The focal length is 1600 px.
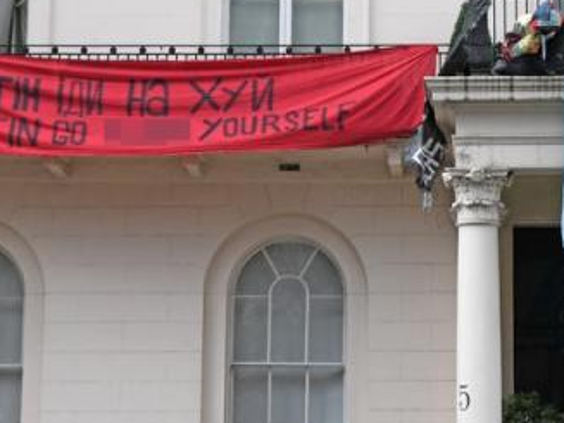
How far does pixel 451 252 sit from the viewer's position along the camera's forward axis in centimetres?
1793

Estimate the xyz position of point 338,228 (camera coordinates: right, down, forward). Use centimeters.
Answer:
(65, 20, 1822)

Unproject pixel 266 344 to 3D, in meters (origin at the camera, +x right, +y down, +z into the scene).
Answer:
(-0.18, 1.53, 18.34)

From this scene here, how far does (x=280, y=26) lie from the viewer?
18.8 m

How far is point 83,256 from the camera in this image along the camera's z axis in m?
18.3

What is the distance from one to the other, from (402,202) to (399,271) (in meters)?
0.79

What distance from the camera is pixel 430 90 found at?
15721 millimetres

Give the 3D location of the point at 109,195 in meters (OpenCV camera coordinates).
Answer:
(-1.98, -0.18, 18.36)

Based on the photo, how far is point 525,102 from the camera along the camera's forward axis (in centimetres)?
1574

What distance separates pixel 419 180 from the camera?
16.5 metres

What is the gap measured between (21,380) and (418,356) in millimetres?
4543

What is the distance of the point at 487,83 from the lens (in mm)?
15641

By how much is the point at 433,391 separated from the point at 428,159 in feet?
9.42

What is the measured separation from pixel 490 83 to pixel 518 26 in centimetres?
81

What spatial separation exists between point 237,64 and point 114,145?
1.57m

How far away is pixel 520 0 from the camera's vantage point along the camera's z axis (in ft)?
59.1

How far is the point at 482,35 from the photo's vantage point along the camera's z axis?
52.4ft

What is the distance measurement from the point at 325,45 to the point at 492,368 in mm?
4910
